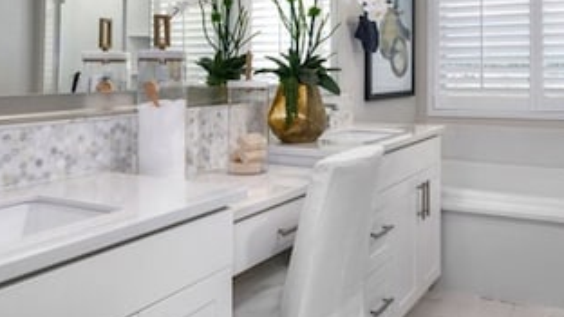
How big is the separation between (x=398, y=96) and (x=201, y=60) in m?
1.97

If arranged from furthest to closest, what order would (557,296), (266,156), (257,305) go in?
(557,296) → (266,156) → (257,305)

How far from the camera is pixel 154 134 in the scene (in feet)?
5.58

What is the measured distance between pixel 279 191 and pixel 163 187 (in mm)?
374

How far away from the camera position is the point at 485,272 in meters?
2.93

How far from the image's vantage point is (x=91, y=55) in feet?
5.70

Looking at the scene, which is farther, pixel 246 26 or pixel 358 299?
pixel 246 26

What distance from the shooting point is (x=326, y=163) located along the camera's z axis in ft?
4.82

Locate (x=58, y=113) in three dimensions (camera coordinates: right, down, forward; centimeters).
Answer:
(-57, -12, 161)

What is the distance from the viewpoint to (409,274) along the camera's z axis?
2.55 m

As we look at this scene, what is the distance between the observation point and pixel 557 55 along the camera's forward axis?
3.62 m

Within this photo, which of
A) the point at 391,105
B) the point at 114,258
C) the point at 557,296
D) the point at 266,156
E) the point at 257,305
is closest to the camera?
the point at 114,258

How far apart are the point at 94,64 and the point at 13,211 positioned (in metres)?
0.55

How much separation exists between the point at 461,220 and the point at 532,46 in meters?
1.47

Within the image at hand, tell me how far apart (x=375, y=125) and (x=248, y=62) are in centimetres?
98

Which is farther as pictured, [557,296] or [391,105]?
[391,105]

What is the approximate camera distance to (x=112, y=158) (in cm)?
176

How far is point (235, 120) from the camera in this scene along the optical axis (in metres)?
2.25

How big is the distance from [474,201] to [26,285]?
249 centimetres

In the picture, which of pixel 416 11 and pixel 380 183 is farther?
pixel 416 11

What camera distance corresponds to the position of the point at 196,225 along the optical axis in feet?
4.07

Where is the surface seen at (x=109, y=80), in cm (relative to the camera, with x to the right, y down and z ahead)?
(-50, -23, 179)

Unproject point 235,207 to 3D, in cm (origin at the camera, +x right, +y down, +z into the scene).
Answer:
(-11, 12, 146)
